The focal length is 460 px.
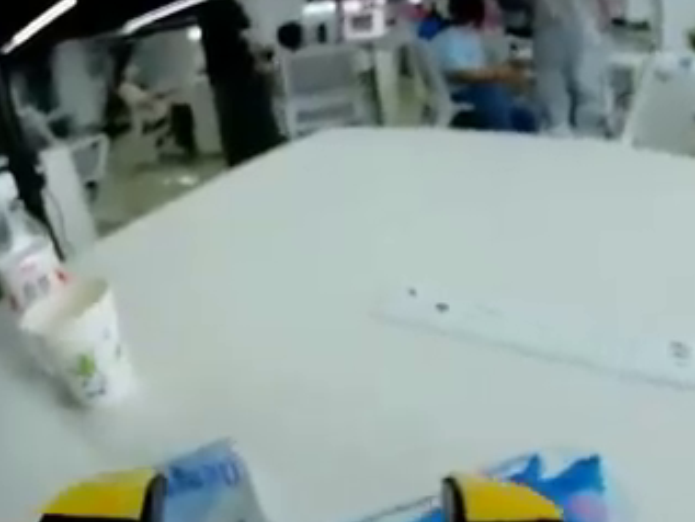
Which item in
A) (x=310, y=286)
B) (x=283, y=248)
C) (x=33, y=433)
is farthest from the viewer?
(x=283, y=248)

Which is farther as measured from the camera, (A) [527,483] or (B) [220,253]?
(B) [220,253]

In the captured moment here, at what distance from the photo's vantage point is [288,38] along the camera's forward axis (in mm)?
2824

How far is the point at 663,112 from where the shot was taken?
7.300 feet

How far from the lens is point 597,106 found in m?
2.16

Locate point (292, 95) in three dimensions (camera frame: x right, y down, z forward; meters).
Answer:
(-0.324, -1.035, 2.756)

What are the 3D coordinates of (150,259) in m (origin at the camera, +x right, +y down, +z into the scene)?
(-0.240, -0.002, 0.531)

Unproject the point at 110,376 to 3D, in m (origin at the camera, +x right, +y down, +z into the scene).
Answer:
(-0.170, 0.084, 0.298)

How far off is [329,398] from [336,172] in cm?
49.3

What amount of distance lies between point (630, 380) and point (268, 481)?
24.5cm

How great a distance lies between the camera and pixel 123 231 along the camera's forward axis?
2.117 ft

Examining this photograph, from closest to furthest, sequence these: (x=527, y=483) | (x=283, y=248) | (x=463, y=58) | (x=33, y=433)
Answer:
(x=527, y=483)
(x=33, y=433)
(x=283, y=248)
(x=463, y=58)

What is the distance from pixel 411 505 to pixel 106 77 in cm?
502.8

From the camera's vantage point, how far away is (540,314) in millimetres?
348

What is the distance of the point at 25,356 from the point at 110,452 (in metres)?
0.20

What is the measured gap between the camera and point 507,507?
0.09 metres

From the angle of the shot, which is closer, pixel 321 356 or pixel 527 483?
pixel 527 483

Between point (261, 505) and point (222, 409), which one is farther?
point (222, 409)

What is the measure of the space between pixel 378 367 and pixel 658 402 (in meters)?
0.20

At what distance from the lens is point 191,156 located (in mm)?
4121

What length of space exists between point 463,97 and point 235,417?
2148 mm

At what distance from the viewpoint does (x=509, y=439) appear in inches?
9.77

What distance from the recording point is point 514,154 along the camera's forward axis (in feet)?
2.38
